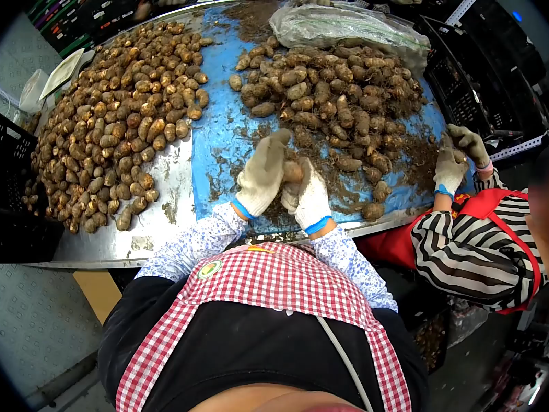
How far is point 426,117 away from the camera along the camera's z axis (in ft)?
1.998

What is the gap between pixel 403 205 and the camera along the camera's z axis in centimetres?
55.3

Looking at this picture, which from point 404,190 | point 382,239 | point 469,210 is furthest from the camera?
point 382,239

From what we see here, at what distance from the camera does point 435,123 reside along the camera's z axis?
611mm

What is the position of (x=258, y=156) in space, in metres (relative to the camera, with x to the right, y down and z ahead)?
(-0.027, -0.083, 0.348)

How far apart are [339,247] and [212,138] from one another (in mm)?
431

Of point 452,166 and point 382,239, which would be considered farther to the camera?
point 382,239

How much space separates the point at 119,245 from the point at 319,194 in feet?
1.846

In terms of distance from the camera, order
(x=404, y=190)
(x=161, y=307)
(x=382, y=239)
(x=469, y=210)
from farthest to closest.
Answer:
1. (x=382, y=239)
2. (x=404, y=190)
3. (x=469, y=210)
4. (x=161, y=307)

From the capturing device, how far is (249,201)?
0.362 m

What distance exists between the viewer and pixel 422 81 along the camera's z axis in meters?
0.630

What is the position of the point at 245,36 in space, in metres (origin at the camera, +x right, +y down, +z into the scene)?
(-0.115, -0.632, 0.600)

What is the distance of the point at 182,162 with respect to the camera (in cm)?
53.5

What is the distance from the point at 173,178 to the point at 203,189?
3.77 inches

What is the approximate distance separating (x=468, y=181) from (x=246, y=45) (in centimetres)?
104.6

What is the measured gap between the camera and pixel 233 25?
61.2cm

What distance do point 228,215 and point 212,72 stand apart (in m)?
0.519

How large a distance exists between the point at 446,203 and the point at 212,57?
2.739ft

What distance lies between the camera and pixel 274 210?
524 mm

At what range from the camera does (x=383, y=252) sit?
669mm

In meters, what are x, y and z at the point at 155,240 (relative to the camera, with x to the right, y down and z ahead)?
(-0.318, 0.091, 0.497)

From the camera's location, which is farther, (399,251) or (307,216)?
(399,251)

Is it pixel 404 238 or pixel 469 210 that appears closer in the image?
pixel 469 210
